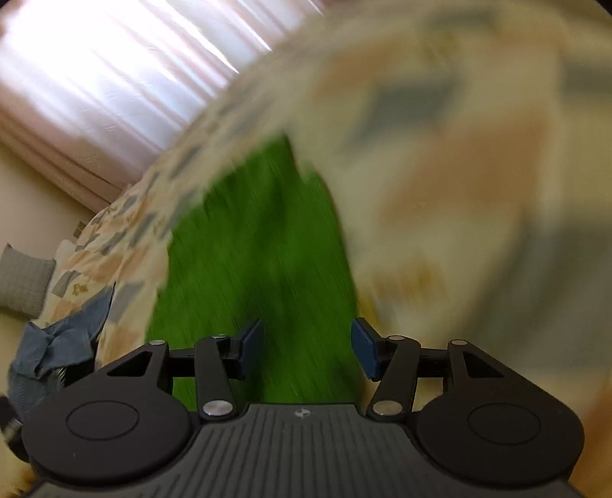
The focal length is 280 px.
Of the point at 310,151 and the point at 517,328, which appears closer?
the point at 517,328

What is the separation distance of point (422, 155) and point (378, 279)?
13.7cm

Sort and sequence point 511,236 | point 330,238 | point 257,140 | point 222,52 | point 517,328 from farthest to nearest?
point 222,52 > point 257,140 > point 330,238 > point 511,236 > point 517,328

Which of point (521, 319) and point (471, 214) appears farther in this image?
point (471, 214)

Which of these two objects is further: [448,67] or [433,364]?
[448,67]

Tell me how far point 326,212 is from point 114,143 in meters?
2.024

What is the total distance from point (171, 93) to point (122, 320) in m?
1.572

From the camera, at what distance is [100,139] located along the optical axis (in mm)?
1514

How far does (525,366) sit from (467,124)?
0.780 feet

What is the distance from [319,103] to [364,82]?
8.1 cm

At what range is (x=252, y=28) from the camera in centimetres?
131.9

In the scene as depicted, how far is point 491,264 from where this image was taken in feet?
0.577

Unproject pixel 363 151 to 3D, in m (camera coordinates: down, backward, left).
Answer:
(-0.125, -0.317, -0.071)

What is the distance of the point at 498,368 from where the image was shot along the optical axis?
2.59 inches

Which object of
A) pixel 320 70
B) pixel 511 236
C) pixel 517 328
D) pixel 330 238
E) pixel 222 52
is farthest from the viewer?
pixel 222 52

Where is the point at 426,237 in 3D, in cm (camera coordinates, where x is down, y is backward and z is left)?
(-1.6, -21.3, -9.8)

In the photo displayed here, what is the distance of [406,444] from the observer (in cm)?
4.4

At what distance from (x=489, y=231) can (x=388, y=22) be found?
52.9 centimetres

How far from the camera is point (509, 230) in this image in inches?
6.94

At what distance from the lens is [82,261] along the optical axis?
36.25 inches

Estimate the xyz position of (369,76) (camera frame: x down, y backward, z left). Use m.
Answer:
(-0.278, -0.366, -0.101)

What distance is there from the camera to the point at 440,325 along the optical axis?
0.179 meters

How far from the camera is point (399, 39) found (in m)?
0.363
